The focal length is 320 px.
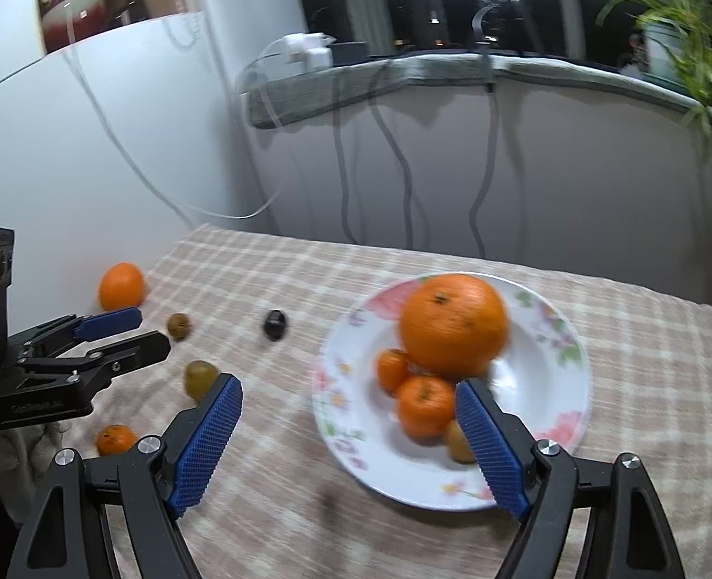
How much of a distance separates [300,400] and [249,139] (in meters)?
0.519

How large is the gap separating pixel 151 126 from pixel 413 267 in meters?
0.446

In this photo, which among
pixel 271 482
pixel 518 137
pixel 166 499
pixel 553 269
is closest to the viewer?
pixel 166 499

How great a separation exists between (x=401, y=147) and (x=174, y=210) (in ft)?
1.236

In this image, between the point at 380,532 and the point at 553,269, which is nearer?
the point at 380,532

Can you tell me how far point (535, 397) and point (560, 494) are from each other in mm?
141

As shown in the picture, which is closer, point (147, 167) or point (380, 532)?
point (380, 532)

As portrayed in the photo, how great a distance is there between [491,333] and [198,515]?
222mm

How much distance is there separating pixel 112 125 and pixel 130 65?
10.4cm

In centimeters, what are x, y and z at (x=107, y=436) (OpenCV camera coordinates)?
(-19.4, 11.5, 17.7)

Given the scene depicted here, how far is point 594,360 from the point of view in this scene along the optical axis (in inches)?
7.65

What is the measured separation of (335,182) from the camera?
1.781 ft

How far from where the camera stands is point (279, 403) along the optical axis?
22.5cm

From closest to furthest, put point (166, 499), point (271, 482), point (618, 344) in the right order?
point (166, 499) < point (271, 482) < point (618, 344)

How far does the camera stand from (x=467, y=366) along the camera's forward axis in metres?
0.179

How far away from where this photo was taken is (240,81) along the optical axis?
49.4 cm

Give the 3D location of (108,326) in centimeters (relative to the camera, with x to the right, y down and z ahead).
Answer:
(-19.3, 2.8, 19.7)

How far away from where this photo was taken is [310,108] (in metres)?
0.453

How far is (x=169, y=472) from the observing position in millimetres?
61

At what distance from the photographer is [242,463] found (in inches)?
7.38

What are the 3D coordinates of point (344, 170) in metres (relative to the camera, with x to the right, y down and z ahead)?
(-0.019, -0.200, 0.518)

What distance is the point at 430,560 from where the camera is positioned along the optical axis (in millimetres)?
123

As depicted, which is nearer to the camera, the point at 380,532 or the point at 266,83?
the point at 380,532
